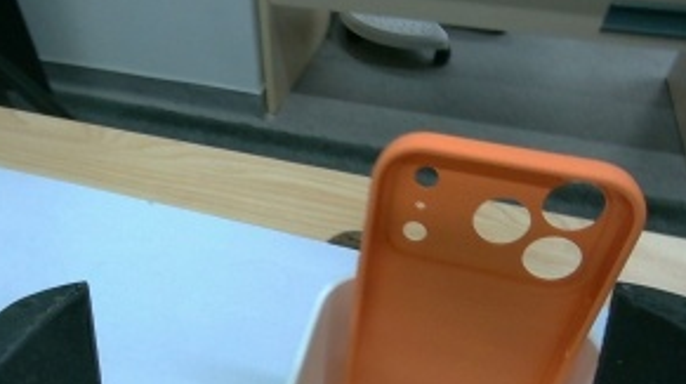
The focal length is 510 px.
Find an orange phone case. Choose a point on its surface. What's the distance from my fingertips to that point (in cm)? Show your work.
Where the fingertips would meet: pixel (338, 305), depth ≈ 11.2 cm
Orange phone case: pixel (489, 274), depth ≈ 16.7 cm
Ahead = object depth - fingertip depth = 16.7 - 11.2 = 5.5 cm
Right of the fingertips ≈ 5.4 cm
Down from the fingertips ≈ -0.6 cm
Distance = √(ahead² + right² + down²) = √(5.5² + 5.4² + (-0.6)²) = 7.7 cm
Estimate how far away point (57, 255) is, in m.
0.328
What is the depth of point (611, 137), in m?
1.374
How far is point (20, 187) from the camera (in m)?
0.375
